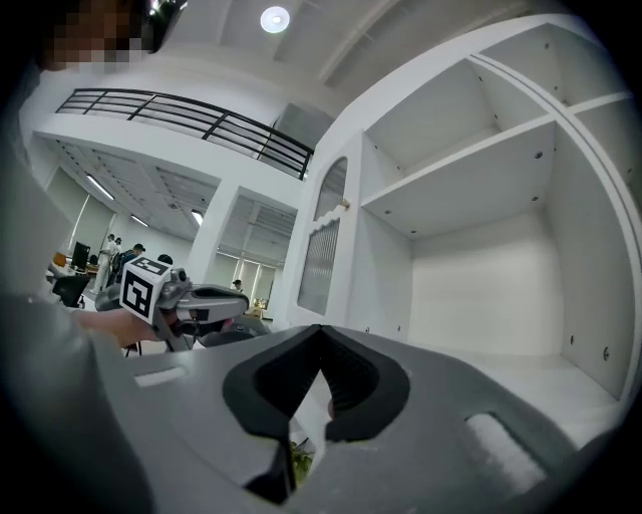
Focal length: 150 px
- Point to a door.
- [323, 252]
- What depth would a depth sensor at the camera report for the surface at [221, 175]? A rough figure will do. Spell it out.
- one thousand four hundred fourteen millimetres
